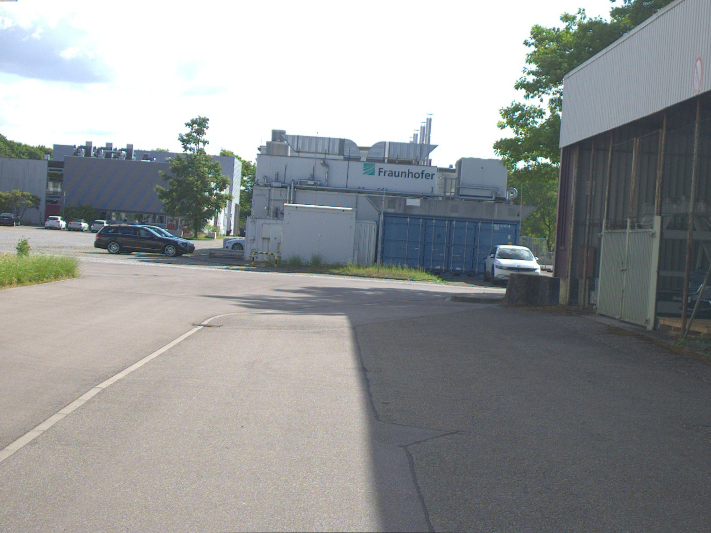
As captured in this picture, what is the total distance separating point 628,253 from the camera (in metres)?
31.3

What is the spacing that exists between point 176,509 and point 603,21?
37588mm

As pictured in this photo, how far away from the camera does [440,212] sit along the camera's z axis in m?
66.1

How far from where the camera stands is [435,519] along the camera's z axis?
850 cm

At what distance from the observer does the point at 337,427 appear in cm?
1207

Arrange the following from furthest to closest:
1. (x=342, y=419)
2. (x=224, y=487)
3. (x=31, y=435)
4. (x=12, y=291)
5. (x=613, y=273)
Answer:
1. (x=613, y=273)
2. (x=12, y=291)
3. (x=342, y=419)
4. (x=31, y=435)
5. (x=224, y=487)

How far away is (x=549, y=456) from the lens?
11.2 m

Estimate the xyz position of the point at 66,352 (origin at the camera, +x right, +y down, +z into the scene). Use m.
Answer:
(-3.37, 1.00, 17.73)

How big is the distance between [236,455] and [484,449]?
1.91m

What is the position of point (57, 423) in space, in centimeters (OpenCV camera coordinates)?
(-233, 122, 1189)

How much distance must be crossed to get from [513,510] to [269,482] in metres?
1.59

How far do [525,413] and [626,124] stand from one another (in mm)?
17847

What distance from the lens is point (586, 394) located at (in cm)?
1577

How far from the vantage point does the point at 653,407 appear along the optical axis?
48.7ft

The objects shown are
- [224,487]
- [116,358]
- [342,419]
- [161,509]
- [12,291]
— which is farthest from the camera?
[12,291]

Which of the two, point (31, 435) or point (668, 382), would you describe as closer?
point (31, 435)

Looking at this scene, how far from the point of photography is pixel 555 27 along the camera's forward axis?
4786 cm

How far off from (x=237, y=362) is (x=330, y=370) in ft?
4.01

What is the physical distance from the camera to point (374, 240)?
68.4 m

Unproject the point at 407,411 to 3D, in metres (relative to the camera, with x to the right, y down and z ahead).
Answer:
(0.45, 1.27, 13.34)

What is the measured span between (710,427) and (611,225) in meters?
24.5

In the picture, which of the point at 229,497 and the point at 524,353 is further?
the point at 524,353

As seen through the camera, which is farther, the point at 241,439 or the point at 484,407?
the point at 484,407
